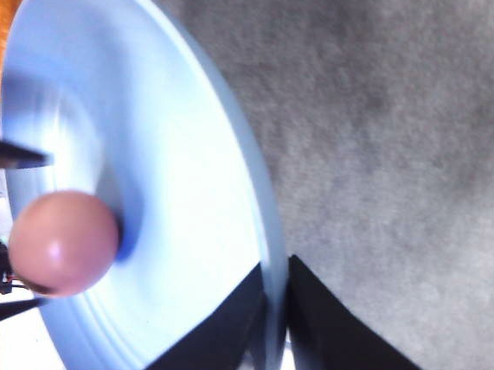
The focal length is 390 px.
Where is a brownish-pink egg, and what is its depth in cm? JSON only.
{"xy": [62, 241], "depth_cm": 16.7}
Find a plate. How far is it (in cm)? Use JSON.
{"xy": [111, 90], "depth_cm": 16.4}
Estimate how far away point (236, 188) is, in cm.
13.0
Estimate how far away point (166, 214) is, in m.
0.160
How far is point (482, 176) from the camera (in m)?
0.158
